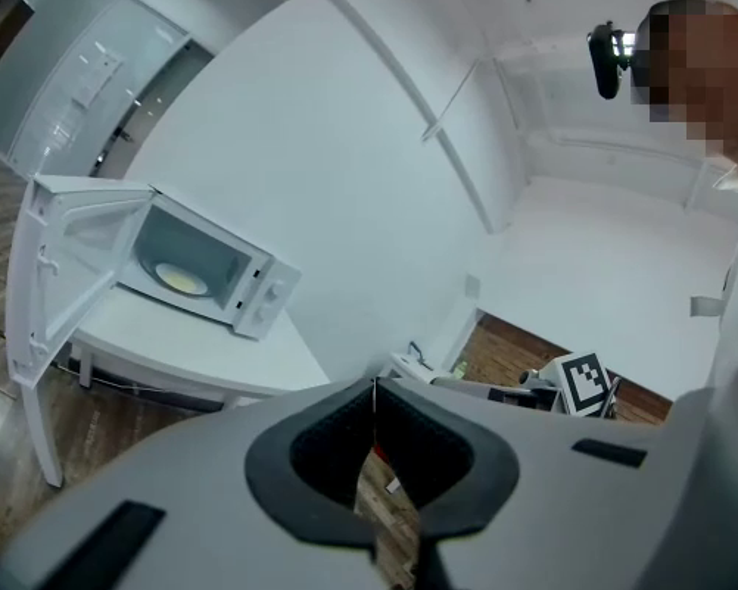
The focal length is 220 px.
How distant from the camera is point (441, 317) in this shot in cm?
200.3

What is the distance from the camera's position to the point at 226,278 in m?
0.655

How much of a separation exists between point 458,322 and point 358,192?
1.571 m

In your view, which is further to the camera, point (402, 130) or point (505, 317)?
point (505, 317)

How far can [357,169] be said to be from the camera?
3.297 feet

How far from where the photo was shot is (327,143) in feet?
2.842

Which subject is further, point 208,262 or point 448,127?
point 448,127

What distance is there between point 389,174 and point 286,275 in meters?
0.875

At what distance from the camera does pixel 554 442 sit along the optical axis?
46mm

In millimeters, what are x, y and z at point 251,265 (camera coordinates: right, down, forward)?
(-318, -75, 560)

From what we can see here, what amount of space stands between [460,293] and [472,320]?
11.57 inches

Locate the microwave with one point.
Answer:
(208,278)

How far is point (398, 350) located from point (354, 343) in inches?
19.42

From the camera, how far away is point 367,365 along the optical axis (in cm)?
165.2

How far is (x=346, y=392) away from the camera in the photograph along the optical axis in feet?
0.303

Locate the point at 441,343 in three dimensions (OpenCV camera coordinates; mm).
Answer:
(686, 474, 2065)

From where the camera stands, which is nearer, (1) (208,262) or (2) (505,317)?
(1) (208,262)

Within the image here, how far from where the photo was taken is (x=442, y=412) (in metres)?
0.071
